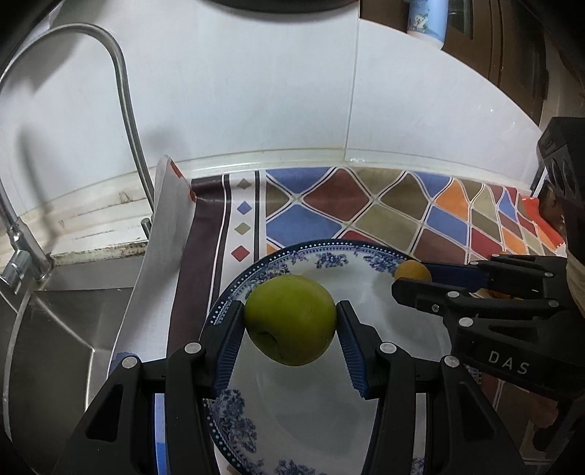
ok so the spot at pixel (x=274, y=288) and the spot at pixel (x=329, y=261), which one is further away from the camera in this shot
The spot at pixel (x=329, y=261).

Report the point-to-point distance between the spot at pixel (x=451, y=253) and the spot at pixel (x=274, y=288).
~9.4 inches.

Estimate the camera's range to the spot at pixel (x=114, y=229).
~9.6 inches.

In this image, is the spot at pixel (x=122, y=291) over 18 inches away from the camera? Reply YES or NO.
NO.

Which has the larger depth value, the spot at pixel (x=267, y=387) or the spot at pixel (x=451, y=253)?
The spot at pixel (x=451, y=253).

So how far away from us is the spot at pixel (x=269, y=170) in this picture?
~9.9 inches.

